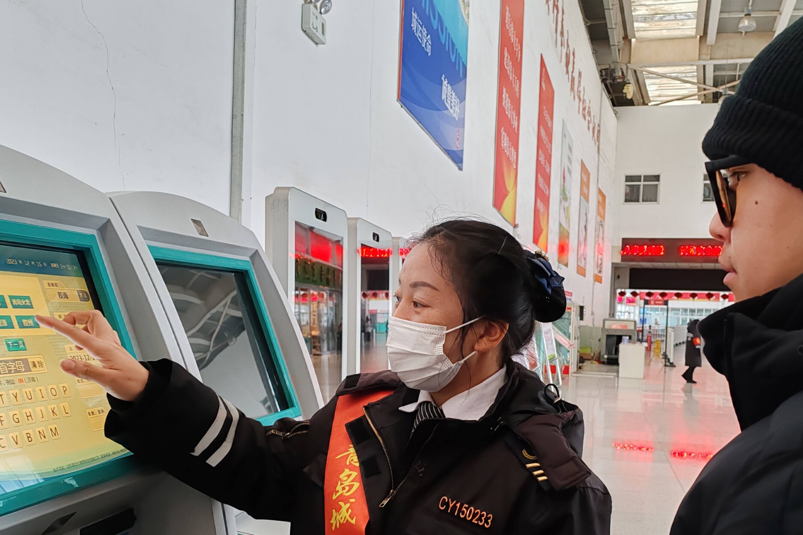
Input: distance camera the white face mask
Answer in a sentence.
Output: The depth of the white face mask is 1176 mm.
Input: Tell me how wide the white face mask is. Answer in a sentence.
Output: The real width of the white face mask is roughly 147 mm.
